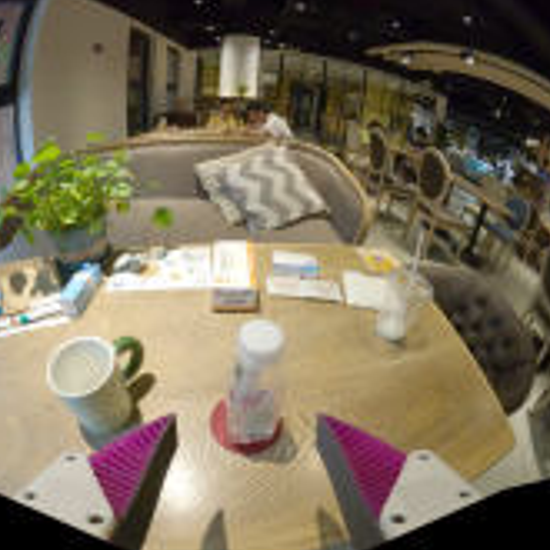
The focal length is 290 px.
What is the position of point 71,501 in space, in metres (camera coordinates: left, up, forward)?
(0.063, -0.069, 0.051)

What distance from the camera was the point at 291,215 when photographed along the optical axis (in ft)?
4.251

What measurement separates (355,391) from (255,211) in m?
0.995

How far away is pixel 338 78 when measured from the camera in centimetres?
495.0

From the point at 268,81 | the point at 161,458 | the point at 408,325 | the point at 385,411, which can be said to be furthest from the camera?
the point at 268,81

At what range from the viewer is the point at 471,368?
44.7 centimetres

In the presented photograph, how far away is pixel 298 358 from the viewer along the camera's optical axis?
16.83 inches

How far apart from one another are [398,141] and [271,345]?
6503mm

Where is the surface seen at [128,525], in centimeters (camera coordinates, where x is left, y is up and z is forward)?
(4.5, -7.7, 5.6)

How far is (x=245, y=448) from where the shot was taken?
0.298m

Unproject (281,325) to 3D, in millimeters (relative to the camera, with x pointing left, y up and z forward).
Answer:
(-12, -83, 485)

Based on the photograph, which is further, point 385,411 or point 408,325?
point 408,325

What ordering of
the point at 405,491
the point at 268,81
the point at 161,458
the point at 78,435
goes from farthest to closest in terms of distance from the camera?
the point at 268,81 → the point at 78,435 → the point at 161,458 → the point at 405,491

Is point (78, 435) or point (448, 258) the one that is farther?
point (448, 258)

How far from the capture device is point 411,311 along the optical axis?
1.463 feet

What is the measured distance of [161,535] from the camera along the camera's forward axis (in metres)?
0.189

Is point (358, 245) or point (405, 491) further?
point (358, 245)

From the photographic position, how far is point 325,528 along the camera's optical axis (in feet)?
0.722

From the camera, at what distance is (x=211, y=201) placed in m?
1.406

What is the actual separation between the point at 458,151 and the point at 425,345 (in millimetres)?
6377

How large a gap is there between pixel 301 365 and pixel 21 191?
580 mm

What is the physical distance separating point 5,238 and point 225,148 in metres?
1.217

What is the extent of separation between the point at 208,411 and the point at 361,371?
0.238 meters
